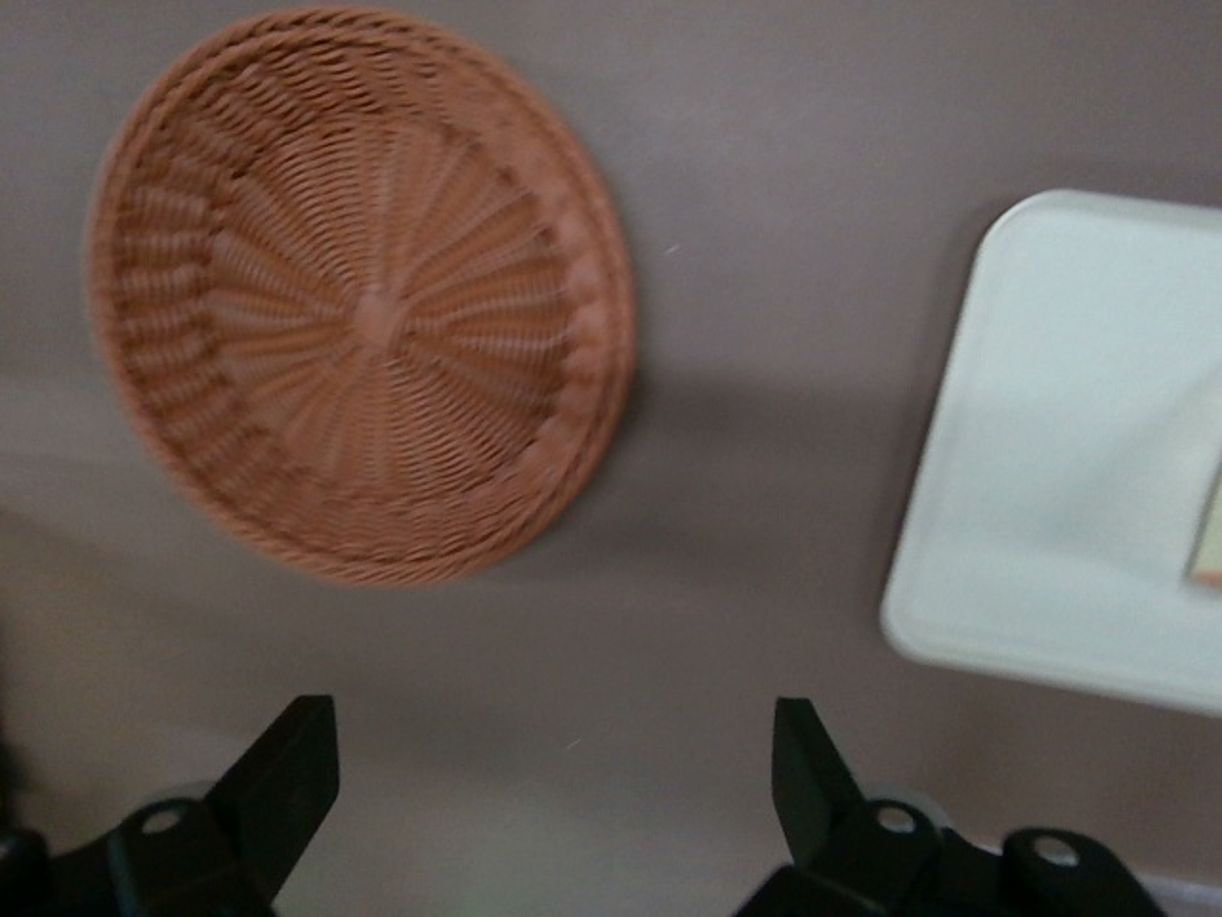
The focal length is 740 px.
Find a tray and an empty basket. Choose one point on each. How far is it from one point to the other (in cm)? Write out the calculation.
Tray: pixel (1072, 438), depth ≈ 40.3 cm
Empty basket: pixel (365, 287), depth ≈ 41.9 cm
Difference in the image plane ≈ 40.1 cm
Depth difference = 41.9 - 40.3 = 1.6 cm
Distance = √(difference in the image plane² + depth difference²) = √(40.1² + 1.6²) = 40.1 cm
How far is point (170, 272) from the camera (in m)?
0.42
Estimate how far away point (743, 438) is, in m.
0.43
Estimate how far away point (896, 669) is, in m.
0.46
